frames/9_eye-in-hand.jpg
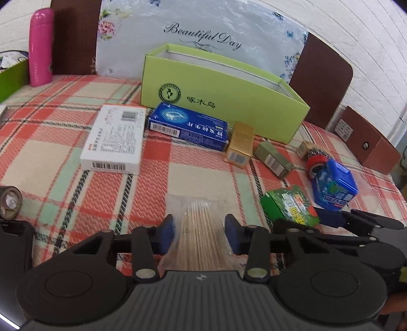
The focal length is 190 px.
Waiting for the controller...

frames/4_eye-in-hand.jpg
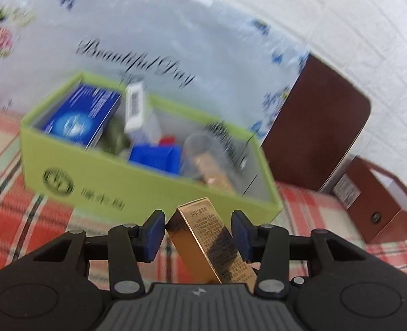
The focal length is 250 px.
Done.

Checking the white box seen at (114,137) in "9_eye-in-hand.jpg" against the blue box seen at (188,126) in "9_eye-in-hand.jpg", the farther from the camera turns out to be the blue box.
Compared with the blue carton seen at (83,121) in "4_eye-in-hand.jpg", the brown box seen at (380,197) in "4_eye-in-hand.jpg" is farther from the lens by 187 millimeters.
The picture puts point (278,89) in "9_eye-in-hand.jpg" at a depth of 390 millimeters.
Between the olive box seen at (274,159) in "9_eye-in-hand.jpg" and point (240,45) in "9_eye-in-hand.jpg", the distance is 284 millimeters.
